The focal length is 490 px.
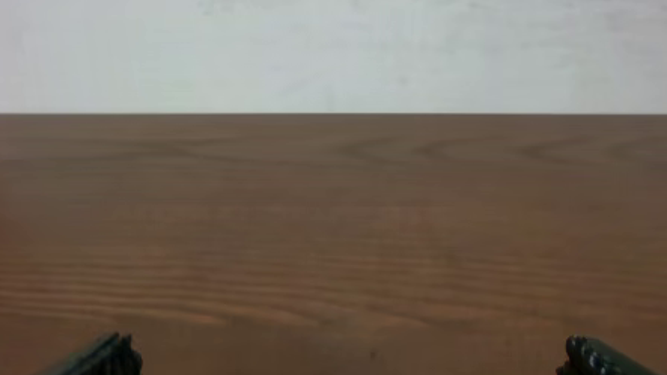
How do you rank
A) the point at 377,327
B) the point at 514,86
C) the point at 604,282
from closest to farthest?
the point at 377,327 → the point at 604,282 → the point at 514,86

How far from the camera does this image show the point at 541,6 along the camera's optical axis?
0.534m

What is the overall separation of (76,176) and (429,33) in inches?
16.12

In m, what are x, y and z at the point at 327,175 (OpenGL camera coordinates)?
(-0.005, 0.012, -0.489)

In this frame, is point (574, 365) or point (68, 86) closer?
point (574, 365)

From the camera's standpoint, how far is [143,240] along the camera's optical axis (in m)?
0.411

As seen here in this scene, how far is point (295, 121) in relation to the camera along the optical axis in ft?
1.987

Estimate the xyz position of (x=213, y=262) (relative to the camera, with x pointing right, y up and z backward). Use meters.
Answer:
(-0.092, -0.058, -0.382)

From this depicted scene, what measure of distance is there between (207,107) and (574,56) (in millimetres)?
451

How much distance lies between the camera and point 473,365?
11.32 inches

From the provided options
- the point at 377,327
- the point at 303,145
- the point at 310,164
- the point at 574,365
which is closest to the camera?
the point at 574,365

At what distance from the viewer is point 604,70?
563 millimetres

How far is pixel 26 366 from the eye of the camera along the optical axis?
306 millimetres

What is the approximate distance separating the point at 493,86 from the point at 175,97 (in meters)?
0.394

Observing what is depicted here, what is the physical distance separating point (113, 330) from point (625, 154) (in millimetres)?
506

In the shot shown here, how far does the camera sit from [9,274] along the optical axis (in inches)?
15.00

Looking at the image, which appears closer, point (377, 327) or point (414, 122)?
point (377, 327)

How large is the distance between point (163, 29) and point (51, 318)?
1.202 ft

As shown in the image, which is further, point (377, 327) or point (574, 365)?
point (377, 327)

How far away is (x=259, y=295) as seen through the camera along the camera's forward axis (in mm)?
348

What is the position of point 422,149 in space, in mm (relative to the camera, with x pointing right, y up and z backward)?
(98, 41, -529)

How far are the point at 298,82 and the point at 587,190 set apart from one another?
347mm

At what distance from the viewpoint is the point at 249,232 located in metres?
0.415
